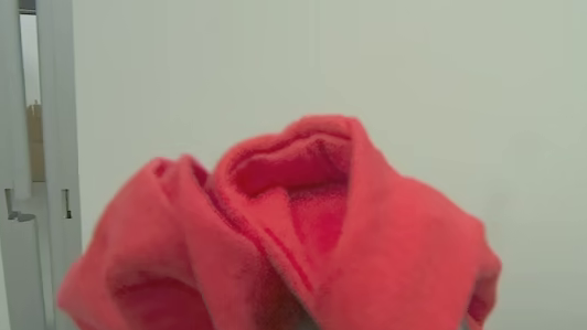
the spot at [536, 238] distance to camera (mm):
905
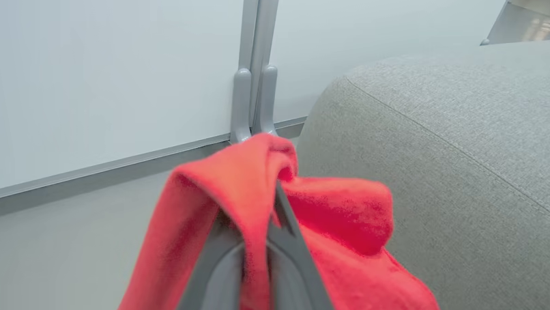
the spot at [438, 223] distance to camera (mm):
397
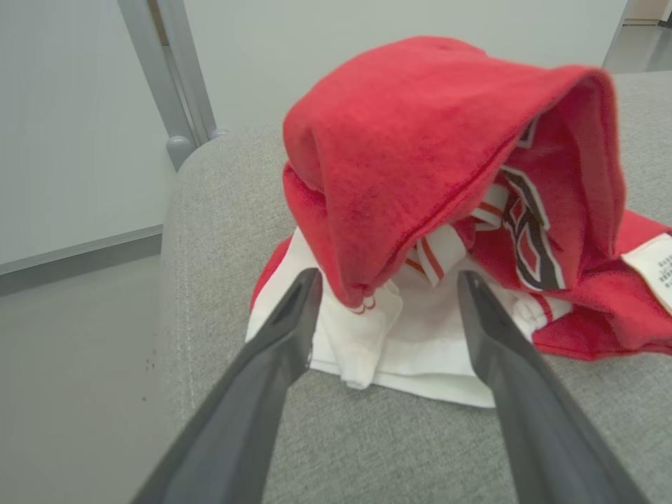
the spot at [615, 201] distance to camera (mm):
92
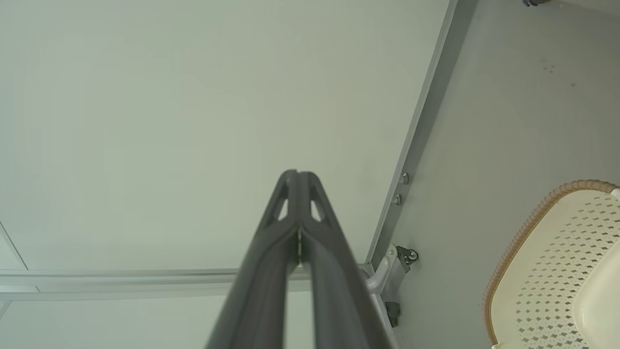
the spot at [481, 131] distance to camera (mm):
715
